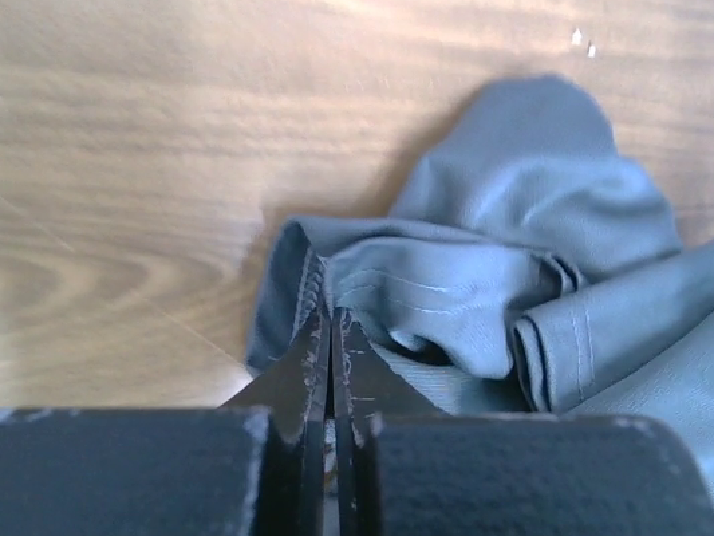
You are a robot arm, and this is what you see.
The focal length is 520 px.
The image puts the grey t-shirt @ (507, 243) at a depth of 0.18m.
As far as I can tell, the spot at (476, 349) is 0.17m from the camera.
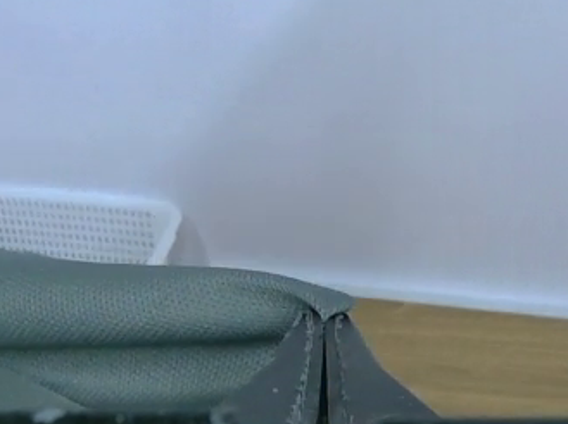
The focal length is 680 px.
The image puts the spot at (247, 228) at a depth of 0.91m.
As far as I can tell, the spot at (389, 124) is 0.75m from the camera.
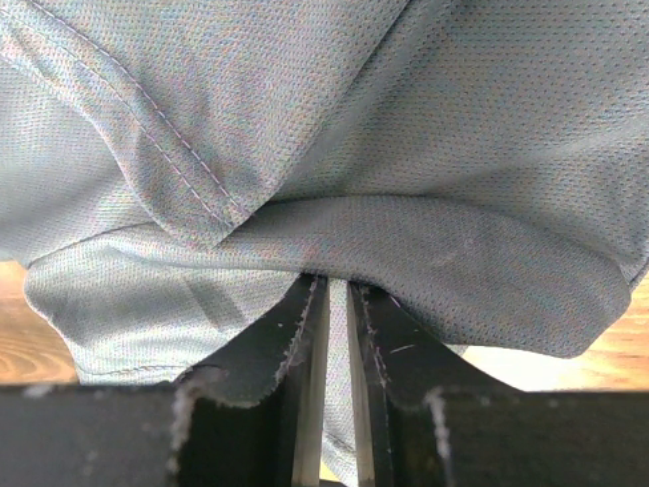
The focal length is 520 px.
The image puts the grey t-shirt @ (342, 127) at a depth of 0.14m.
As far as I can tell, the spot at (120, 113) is 0.15m from the camera.
